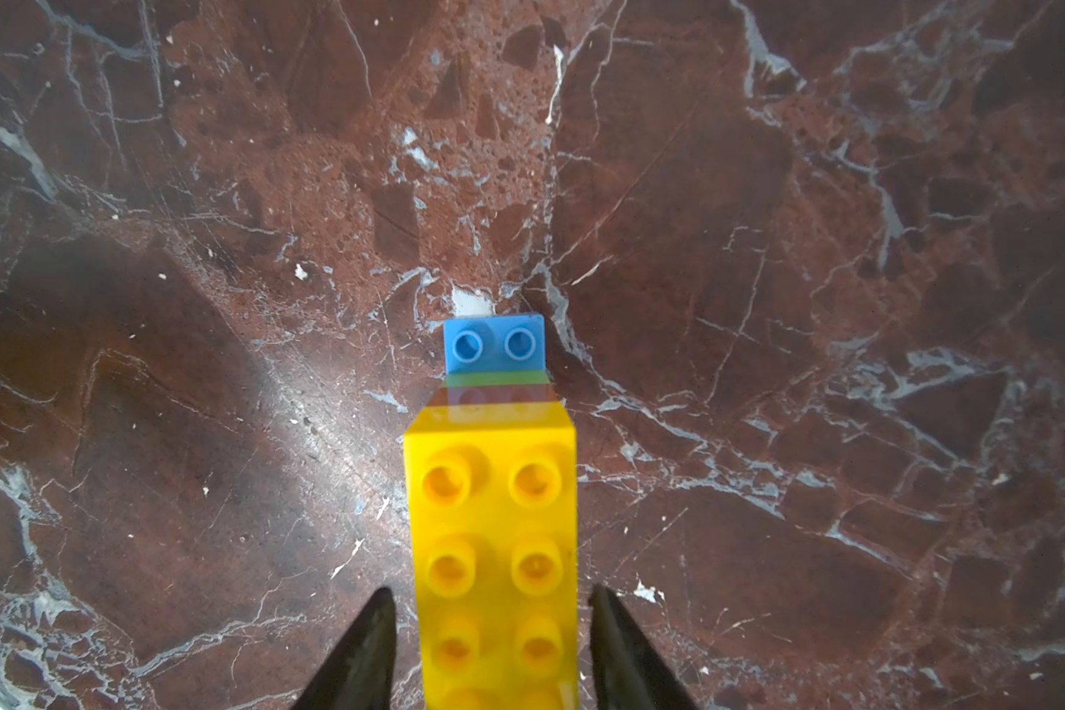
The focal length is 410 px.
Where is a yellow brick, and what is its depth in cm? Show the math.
Location: (489, 457)
Opposite edges: (415, 569), (576, 567)
Apparent span = √((576 − 415)² + (569 − 567)²) = 161 px
Physical span ≈ 3.0 cm
Depth = focal length × physical span / apparent span = 410 × 3.0 / 161 = 7.6 cm
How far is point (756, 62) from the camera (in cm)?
16.5
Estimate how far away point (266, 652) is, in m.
0.220
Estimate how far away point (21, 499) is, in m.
0.211
